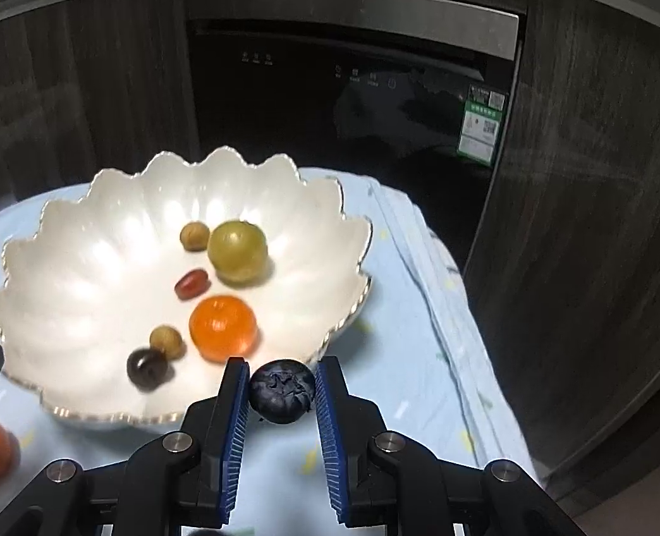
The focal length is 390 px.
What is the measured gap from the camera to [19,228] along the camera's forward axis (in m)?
0.36

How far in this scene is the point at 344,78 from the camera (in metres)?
0.47

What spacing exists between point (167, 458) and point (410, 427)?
0.18 metres

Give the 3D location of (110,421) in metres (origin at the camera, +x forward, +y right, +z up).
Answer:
(0.154, -0.102, -0.075)

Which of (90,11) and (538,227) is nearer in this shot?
(538,227)

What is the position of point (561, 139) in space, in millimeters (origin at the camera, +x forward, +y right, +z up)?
(335, 243, 129)

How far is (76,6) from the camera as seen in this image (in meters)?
0.44

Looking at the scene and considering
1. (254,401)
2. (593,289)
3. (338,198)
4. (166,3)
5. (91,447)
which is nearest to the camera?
(254,401)

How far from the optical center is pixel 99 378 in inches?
8.73

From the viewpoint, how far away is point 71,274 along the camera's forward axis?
0.925 ft

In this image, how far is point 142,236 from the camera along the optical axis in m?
0.34

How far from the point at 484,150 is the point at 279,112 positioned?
1.086ft

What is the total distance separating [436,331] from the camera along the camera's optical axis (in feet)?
0.92

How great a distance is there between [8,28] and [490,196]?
2.471ft

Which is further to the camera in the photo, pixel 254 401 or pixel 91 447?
pixel 91 447

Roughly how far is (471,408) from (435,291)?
0.355ft

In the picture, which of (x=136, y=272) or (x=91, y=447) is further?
(x=136, y=272)

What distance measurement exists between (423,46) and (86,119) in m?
0.58

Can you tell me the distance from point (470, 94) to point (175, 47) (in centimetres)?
58.9

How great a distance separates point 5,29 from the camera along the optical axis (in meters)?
0.36

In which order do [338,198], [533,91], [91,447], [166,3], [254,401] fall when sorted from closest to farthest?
[254,401] < [91,447] < [338,198] < [533,91] < [166,3]

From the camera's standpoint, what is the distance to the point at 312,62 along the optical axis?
0.49 m

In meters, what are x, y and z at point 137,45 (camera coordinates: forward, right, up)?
(0.578, -0.349, 0.424)
